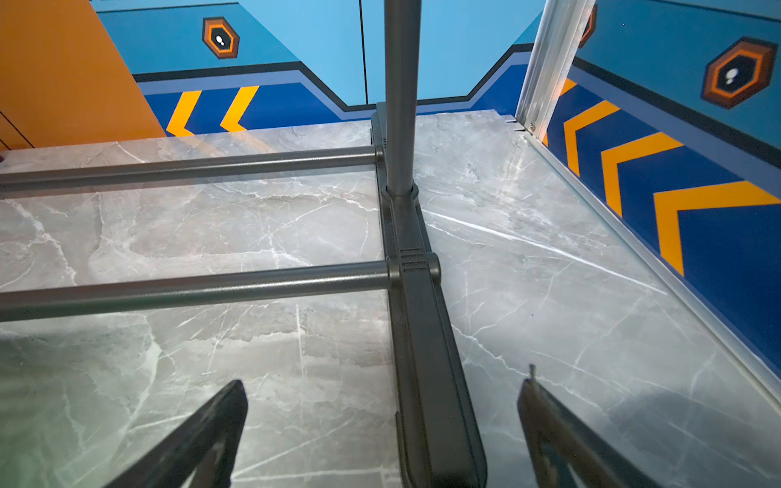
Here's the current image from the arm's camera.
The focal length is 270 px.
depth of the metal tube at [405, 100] 18.6 cm
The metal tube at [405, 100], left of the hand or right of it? Right
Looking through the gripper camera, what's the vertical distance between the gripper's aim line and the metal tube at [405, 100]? Up: 8.3 cm
